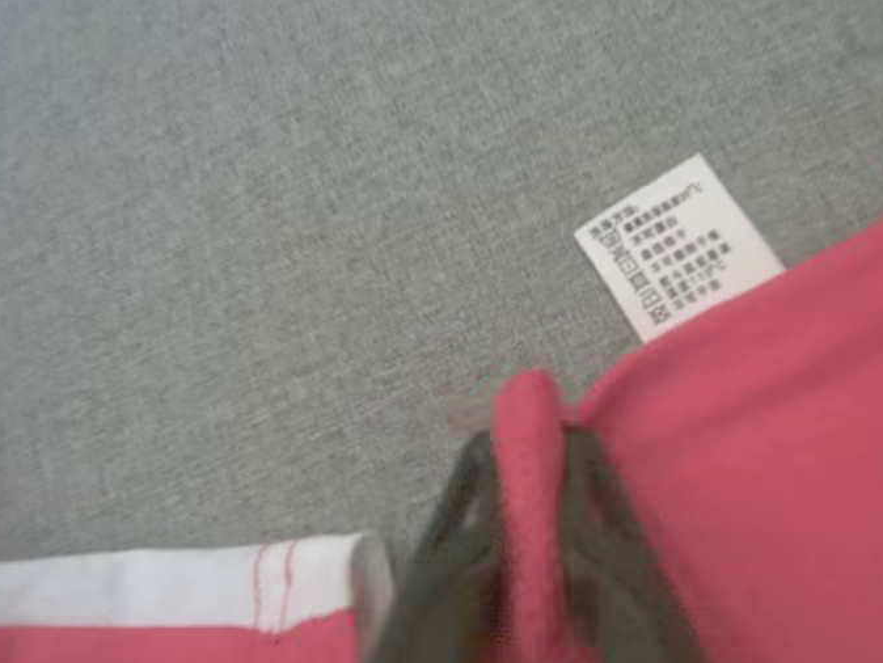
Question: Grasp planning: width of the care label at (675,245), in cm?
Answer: 2.6 cm or so.

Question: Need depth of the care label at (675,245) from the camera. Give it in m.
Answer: 0.108 m.

